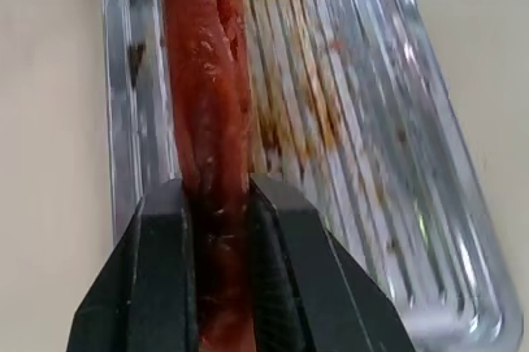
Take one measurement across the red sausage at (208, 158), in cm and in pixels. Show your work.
Actual span ≈ 1.2 cm
Edges: (178, 161), (248, 156)
Apparent span = √((248 - 178)² + (161 - 156)²) = 70 px
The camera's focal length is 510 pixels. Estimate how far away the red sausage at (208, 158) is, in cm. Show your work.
Distance = focal length × actual span / apparent span = 510 × 1.2 / 70 = 8.7 cm
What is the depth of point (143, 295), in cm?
6.4
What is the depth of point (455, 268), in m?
0.190
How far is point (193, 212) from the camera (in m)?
0.088
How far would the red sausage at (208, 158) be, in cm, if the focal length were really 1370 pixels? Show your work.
Distance = focal length × actual span / apparent span = 1370 × 1.2 / 70 = 23.5 cm
